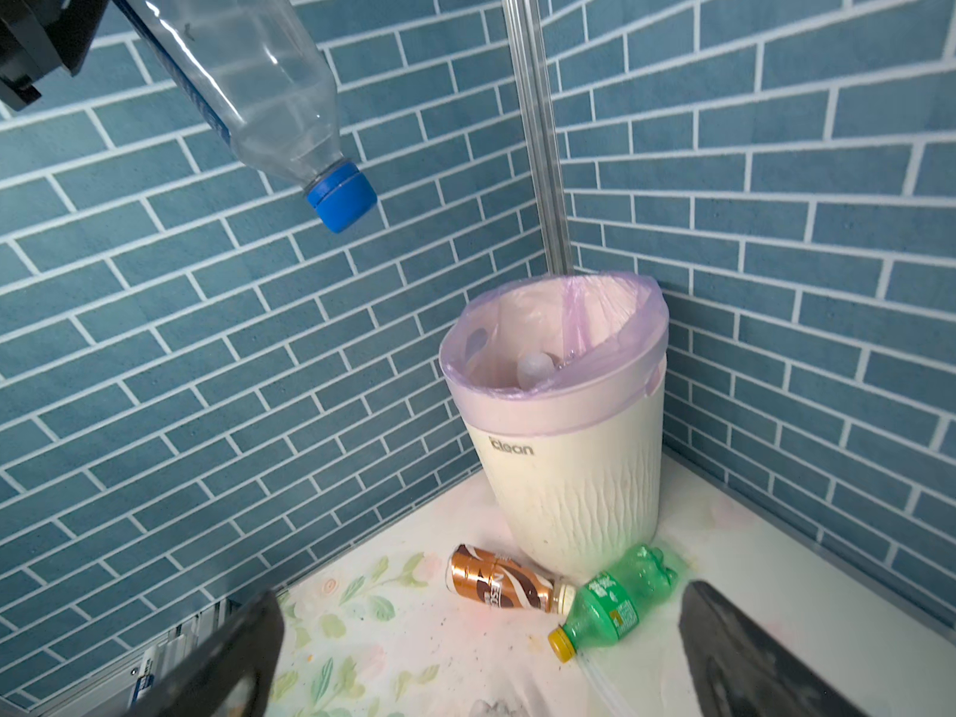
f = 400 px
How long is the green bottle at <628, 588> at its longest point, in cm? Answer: ~15.8 cm
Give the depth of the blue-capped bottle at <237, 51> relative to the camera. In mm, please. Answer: ~167 mm
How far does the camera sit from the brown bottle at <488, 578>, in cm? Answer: ~51.6 cm
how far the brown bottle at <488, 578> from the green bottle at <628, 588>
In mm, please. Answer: ~168 mm
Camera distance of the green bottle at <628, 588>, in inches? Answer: ~18.0 in
